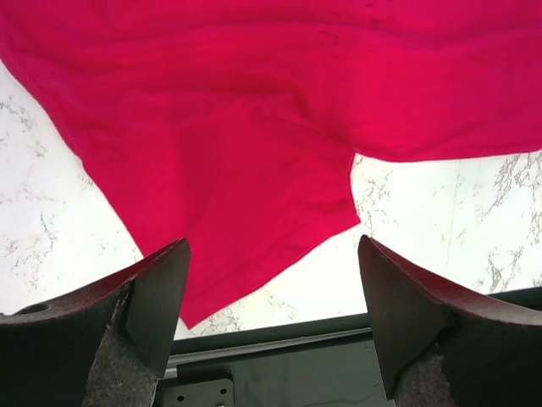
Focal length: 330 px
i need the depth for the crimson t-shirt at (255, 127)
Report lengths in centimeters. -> Depth: 27.6cm.
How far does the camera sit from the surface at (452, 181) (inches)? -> I'd say 13.3in.
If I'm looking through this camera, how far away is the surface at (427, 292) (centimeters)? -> Approximately 8.4cm.
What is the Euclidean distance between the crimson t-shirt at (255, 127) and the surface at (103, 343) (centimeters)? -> I get 22.3cm.
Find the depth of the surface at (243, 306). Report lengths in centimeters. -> It's 31.4cm away.
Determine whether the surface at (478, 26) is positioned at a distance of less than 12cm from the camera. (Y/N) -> N
